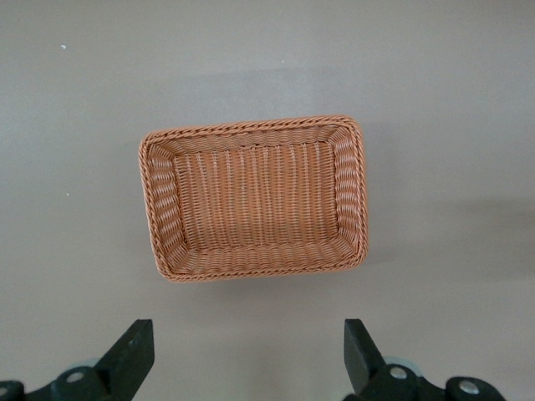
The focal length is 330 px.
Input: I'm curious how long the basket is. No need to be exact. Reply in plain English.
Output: Approximately 34 cm.
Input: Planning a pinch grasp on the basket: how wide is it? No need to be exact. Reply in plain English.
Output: About 24 cm across.
